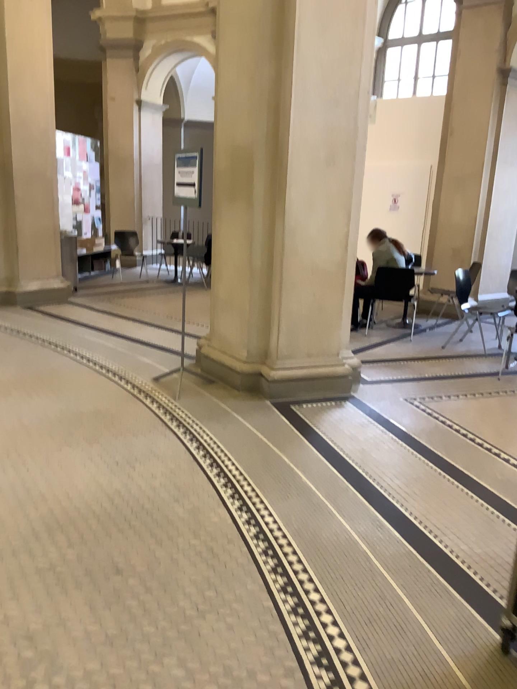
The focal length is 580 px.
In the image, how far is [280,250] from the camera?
14.3 ft

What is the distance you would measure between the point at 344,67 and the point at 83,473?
3207 mm

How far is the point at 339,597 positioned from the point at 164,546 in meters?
0.79

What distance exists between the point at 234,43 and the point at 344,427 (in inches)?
116

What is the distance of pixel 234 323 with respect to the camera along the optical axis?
185 inches

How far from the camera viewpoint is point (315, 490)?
10.1ft

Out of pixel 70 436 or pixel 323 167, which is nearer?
pixel 70 436

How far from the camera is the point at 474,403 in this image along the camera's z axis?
4457 mm

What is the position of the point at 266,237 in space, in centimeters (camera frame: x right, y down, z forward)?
(5, -80, 438)

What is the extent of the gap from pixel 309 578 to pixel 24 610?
1.09m

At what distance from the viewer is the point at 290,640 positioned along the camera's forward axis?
6.61ft

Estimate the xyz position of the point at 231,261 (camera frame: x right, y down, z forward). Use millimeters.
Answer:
(-226, -657, 4641)

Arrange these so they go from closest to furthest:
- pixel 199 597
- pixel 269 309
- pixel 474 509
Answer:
pixel 199 597, pixel 474 509, pixel 269 309

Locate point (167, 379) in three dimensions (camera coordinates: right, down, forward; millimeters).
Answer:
(-764, 306, 4742)

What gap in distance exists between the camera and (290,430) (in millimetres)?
3893

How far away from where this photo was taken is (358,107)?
13.7ft

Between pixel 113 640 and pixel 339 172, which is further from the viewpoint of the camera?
pixel 339 172

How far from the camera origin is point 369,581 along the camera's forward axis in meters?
2.35

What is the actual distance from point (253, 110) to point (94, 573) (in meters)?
3.31

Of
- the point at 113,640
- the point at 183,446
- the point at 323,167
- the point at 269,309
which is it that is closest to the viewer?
the point at 113,640

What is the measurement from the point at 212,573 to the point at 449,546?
1.08 m

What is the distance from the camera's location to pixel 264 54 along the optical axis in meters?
4.10

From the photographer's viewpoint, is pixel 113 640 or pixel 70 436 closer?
pixel 113 640
